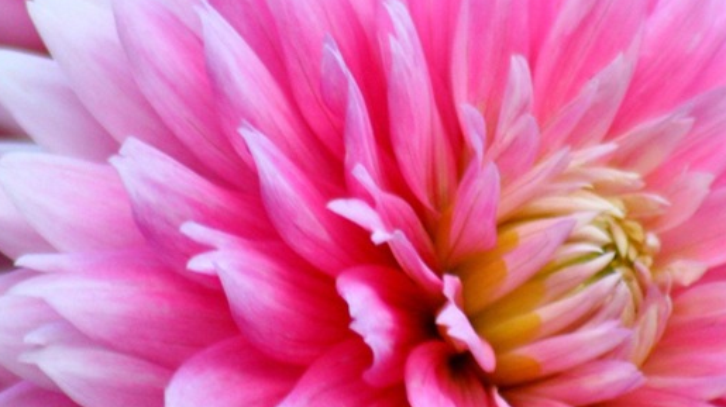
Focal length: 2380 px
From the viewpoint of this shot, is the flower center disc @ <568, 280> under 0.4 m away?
Yes.
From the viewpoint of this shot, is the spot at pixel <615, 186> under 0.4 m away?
Yes.
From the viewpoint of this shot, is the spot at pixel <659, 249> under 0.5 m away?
Yes.
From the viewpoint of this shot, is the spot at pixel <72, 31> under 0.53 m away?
Yes.
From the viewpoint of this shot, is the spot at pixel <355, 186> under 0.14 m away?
No.
